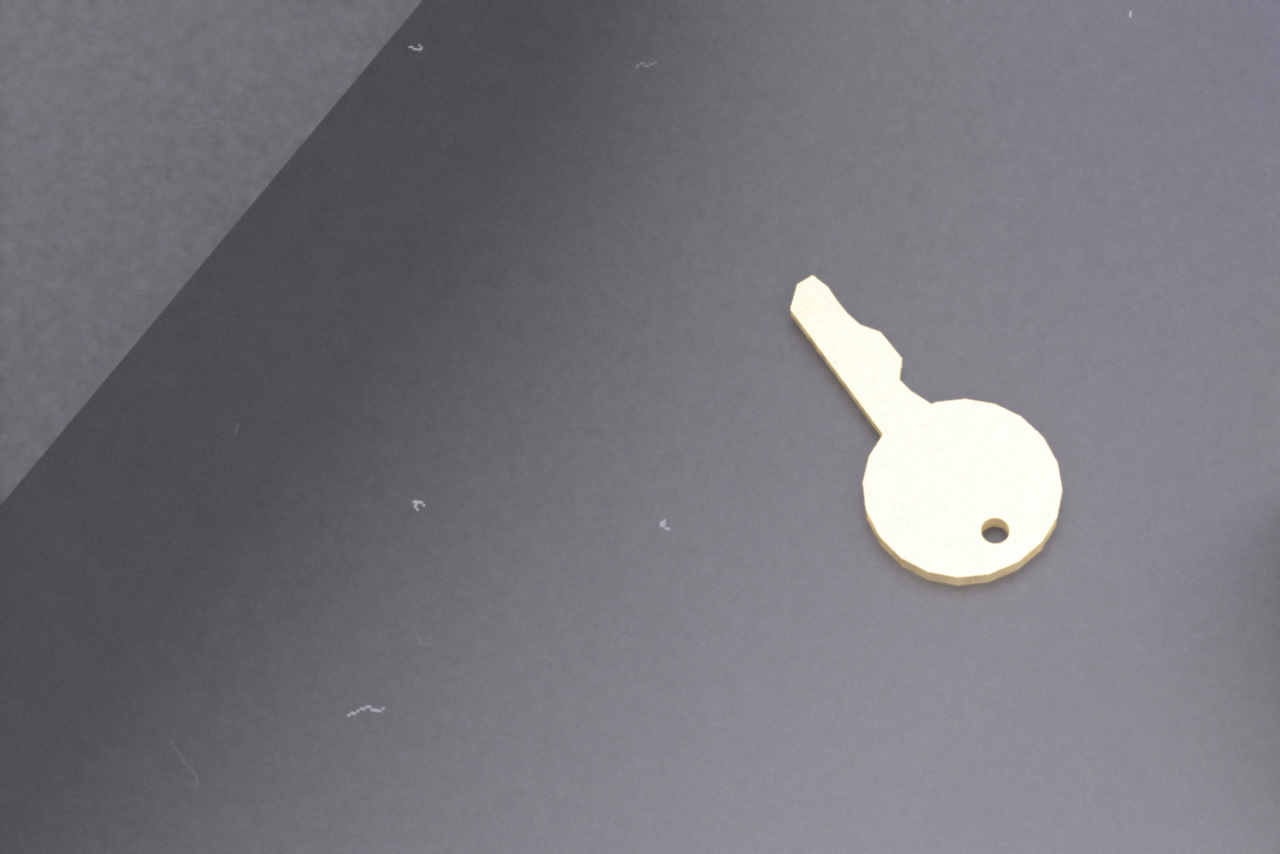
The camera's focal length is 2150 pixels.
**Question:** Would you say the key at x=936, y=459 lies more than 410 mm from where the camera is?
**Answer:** No

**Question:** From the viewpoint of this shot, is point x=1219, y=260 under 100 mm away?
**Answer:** No

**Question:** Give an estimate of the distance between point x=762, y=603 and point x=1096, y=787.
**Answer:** About 51 mm, straight-line.

